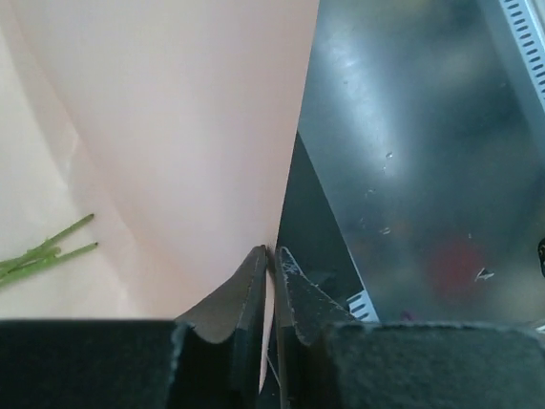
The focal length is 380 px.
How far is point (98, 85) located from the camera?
358 millimetres

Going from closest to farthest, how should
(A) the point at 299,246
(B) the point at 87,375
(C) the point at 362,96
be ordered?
(B) the point at 87,375
(A) the point at 299,246
(C) the point at 362,96

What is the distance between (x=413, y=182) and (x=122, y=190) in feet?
1.07

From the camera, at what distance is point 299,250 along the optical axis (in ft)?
1.31

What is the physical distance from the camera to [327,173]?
416mm

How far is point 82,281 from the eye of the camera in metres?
0.34

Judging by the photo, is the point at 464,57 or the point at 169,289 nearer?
the point at 169,289

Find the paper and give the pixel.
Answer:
(157, 121)

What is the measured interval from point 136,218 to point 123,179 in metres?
0.04

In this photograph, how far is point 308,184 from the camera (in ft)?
1.34

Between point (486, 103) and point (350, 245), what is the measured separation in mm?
267

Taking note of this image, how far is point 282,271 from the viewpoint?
0.11 meters

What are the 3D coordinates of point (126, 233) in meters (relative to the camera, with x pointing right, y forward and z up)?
(-0.140, 0.357, -0.028)

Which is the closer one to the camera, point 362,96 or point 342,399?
point 342,399

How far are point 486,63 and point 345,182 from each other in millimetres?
262

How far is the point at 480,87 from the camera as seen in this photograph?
0.48 meters

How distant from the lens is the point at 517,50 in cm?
50.2

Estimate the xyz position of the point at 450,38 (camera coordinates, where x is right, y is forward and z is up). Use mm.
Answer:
(226, 475, 210)
